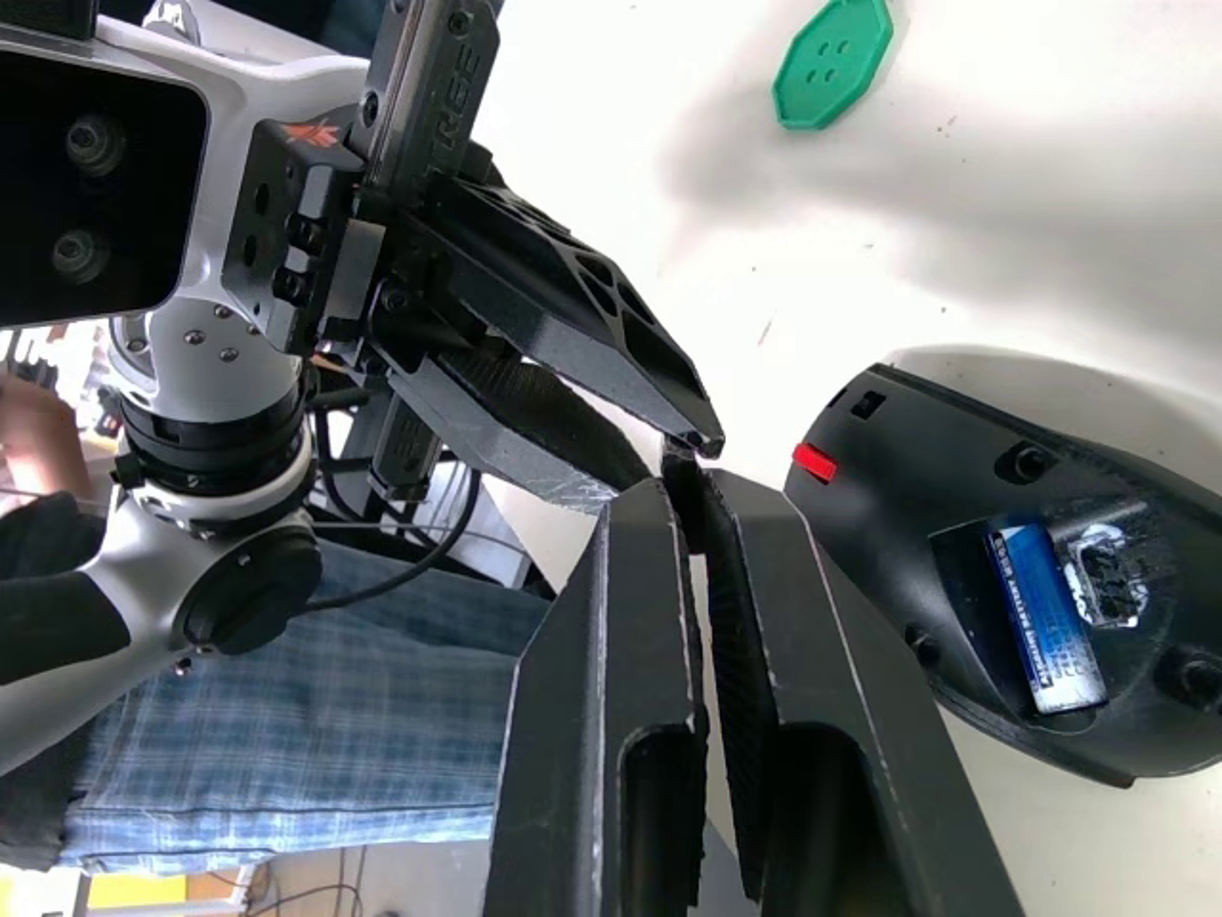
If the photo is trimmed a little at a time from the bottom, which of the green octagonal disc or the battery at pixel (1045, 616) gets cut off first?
the battery

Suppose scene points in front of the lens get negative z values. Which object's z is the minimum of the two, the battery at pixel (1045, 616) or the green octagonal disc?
the green octagonal disc

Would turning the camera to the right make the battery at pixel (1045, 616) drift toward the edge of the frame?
no

